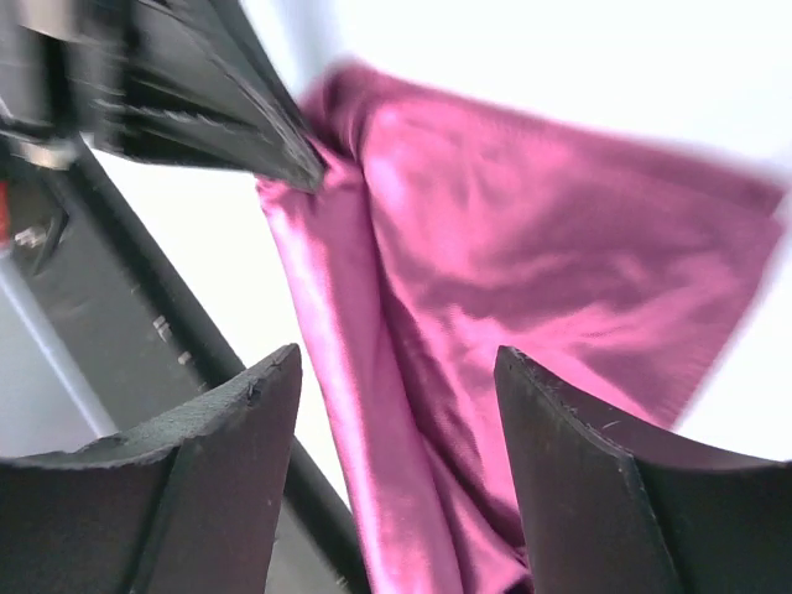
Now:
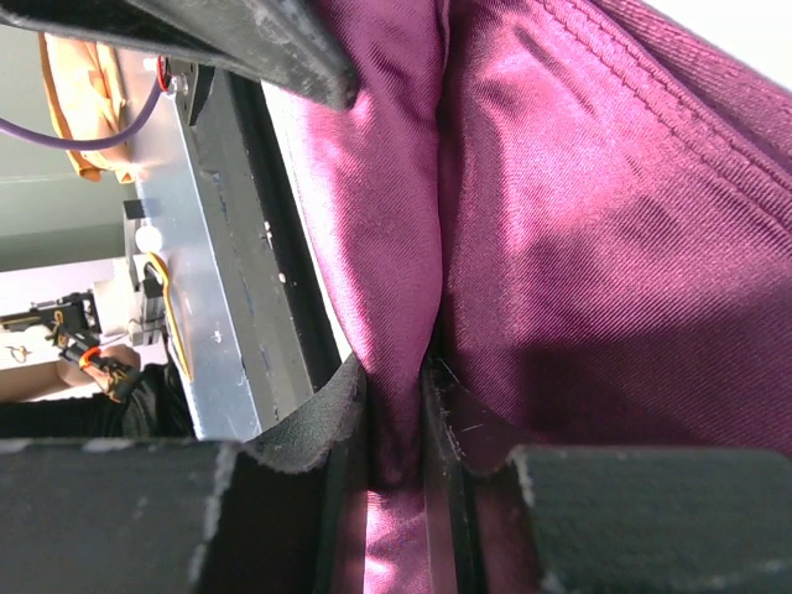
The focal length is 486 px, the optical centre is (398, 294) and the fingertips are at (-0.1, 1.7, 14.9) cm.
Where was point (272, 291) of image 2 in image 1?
[172, 378]
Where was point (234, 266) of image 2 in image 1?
[115, 381]
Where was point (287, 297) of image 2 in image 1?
[192, 375]
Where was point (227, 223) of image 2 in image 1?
[98, 345]
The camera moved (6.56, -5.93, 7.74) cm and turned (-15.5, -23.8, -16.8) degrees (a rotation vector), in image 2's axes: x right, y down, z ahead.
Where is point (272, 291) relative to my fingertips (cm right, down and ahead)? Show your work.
In image 1: (172, 378)
Lens distortion: small
Without the rotation = (172, 378) rotated by (15.5, 23.8, 16.8) degrees = (392, 209)
Parallax in x = 392 - 272 = 120 px
Pixels from centre = 392 - 398 = -6 px
Depth = (focal length · move right - pixels from centre · move ahead) / parallax = (486 · 6.56 - (-6) · 7.74) / 120 = (3188.16 - (-46.44)) / 120 = 3234.6 / 120 = 27.0 cm
Right of the camera = (x - centre x) · depth / focal length = (272 - 398) · 27.0 / 486 = -7.0 cm
Down from the camera = (y - centre y) · depth / focal length = (291 - 294) · 27.0 / 486 = -0.2 cm
Offset = (right, down, depth) - fingertips = (-7.0, -0.2, 27.0) - (-0.1, 1.7, 14.9) = (-6.9, -1.9, 12.1) cm
Would closing now pinch that exact spot? no
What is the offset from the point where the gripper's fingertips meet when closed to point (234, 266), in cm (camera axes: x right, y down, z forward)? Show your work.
In image 1: (115, 381)
Lens distortion: small
Without the rotation = (115, 381) rotated by (15.5, 23.8, 16.8) degrees = (348, 198)
Parallax in x = 348 - 234 = 114 px
Pixels from centre = 348 - 398 = -50 px
Depth = (focal length · move right - pixels from centre · move ahead) / parallax = (486 · 6.56 - (-50) · 7.74) / 114 = (3188.16 - (-387)) / 114 = 3575.16 / 114 = 31.4 cm
Right of the camera = (x - centre x) · depth / focal length = (234 - 398) · 31.4 / 486 = -10.6 cm
Down from the camera = (y - centre y) · depth / focal length = (266 - 294) · 31.4 / 486 = -1.8 cm
Offset = (right, down, depth) - fingertips = (-10.6, -1.8, 31.4) - (-0.1, 1.7, 14.9) = (-10.5, -3.5, 16.5) cm
Would closing now pinch that exact spot? no
